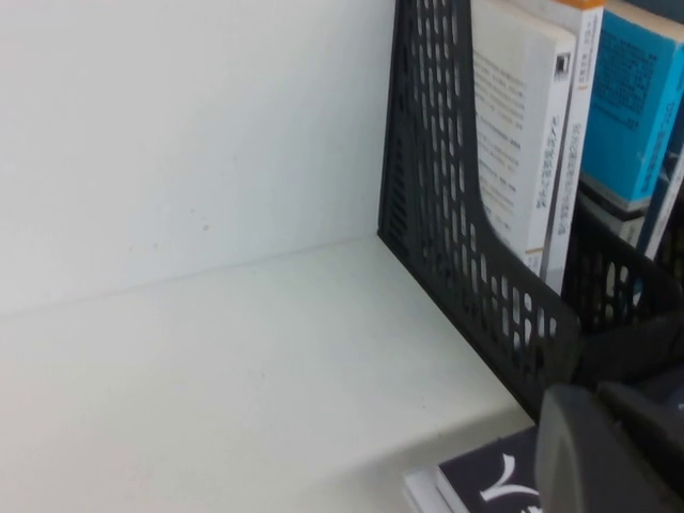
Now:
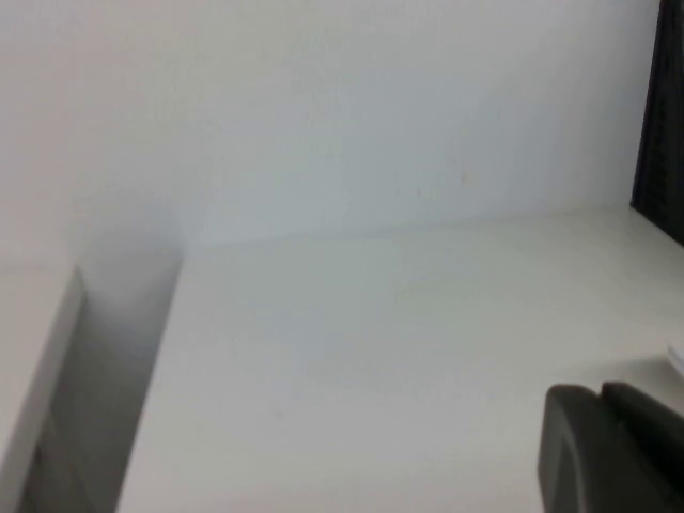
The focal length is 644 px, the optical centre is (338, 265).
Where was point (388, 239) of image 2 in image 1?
[127, 306]
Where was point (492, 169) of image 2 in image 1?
[234, 221]
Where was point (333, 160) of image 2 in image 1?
[45, 233]
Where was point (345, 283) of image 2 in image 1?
[76, 381]
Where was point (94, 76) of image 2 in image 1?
out of view
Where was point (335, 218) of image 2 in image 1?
[58, 291]
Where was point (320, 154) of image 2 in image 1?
[25, 228]
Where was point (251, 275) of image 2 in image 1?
out of view
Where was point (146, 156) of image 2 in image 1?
out of view
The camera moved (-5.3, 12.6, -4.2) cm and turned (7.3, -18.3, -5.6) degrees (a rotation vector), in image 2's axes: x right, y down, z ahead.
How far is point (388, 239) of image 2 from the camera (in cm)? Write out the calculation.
Match in image 1: (127, 306)
Lens distortion: small
Without the rotation = (127, 306) rotated by (-7.3, 18.3, 5.6) degrees = (332, 375)
Parallax in y = 375 - 239 = 136 px
Pixels from centre = 375 - 265 = 110 px
Depth = (focal length · move down - pixels from centre · move ahead) / parallax = (644 · 12.6 - 110 · (-4.2)) / 136 = (8114.4 - (-462)) / 136 = 8576.4 / 136 = 63.1 cm
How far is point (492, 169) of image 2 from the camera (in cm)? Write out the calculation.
Match in image 1: (234, 221)
Lens distortion: small
Without the rotation = (234, 221) rotated by (-7.3, 18.3, 5.6) degrees = (442, 304)
Parallax in y = 304 - 169 = 135 px
Pixels from centre = 304 - 265 = 39 px
Depth = (focal length · move down - pixels from centre · move ahead) / parallax = (644 · 12.6 - 39 · (-4.2)) / 135 = (8114.4 - (-163.8)) / 135 = 8278.2 / 135 = 61.3 cm
